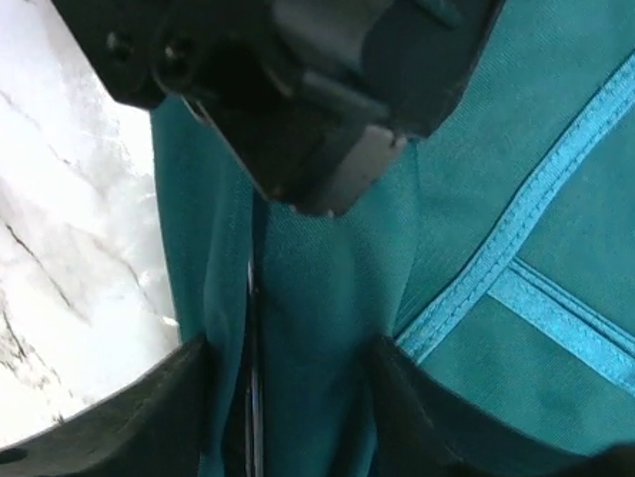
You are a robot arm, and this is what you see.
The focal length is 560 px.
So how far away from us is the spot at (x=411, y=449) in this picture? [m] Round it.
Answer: I'd estimate 0.09 m.
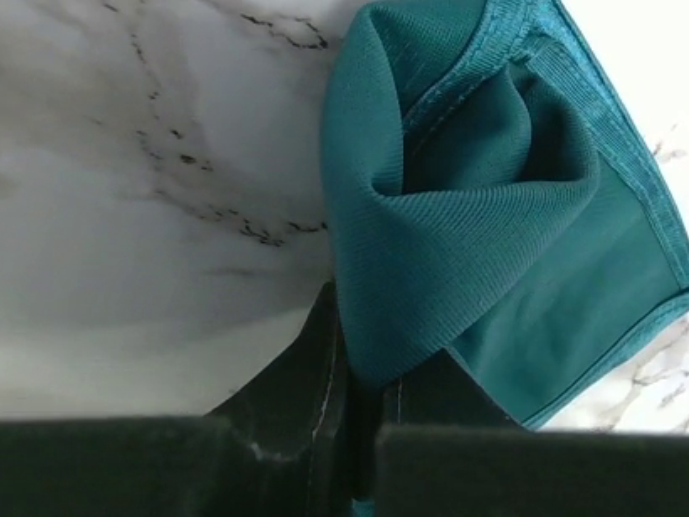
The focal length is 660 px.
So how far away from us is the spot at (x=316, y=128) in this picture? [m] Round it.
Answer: I'd estimate 0.12 m.
